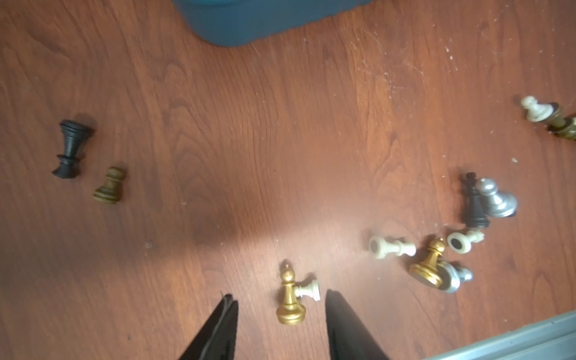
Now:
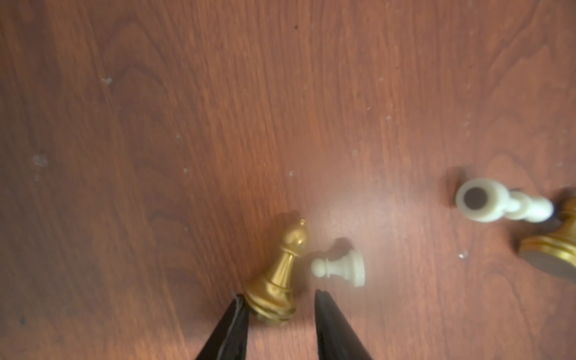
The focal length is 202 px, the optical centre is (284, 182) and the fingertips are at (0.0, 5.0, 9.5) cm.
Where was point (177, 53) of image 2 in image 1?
[218, 187]
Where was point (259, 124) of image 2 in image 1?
[259, 216]
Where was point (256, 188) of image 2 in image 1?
[259, 249]
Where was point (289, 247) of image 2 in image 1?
[286, 281]
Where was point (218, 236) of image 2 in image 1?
[239, 277]
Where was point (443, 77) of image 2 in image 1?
[350, 185]
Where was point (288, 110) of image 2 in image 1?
[273, 209]
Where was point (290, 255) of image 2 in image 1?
[288, 285]
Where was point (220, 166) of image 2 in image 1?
[240, 239]
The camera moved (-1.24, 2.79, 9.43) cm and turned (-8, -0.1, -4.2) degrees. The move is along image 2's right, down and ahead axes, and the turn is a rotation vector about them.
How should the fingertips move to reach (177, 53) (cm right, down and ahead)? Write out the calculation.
In image 1: (218, 187)
Lens distortion: small
With the camera's turn undone = (218, 187) rotated by (8, 0.1, 4.2) degrees = (219, 154)
Parallax in y = 154 − 53 = 101 px
Pixels from centre = 154 − 182 = -28 px
Depth = (focal length × move down − pixels from centre × move ahead) ÷ parallax = (202 × 2.79 − (-28) × 9.43) ÷ 101 = (563.58 − (-264.04)) ÷ 101 = 827.62 ÷ 101 = 8.2 cm
Right of the camera ≈ -4.4 cm
Down from the camera ≈ -4.9 cm
Offset = (right, down, depth) − fingertips = (-4.4, -4.9, 8.2) − (0.0, 5.0, 9.5) = (-4.4, -9.9, -1.3) cm
Between the fingers? no
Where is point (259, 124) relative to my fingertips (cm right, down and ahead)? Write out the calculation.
In image 1: (259, 216)
Lens distortion: small, but non-square pixels can throw off triangulation
Estimated depth ≈ 9.6 cm
Right of the camera = (x − centre x) × depth ÷ focal length = (259 − 284) × 9.6 ÷ 202 = -1.2 cm
Down from the camera = (y − centre y) × depth ÷ focal length = (124 − 182) × 9.6 ÷ 202 = -2.8 cm
Offset = (right, down, depth) − fingertips = (-1.2, -2.8, 9.6) − (0.0, 5.0, 9.5) = (-1.2, -7.8, 0.1) cm
Between the fingers? no
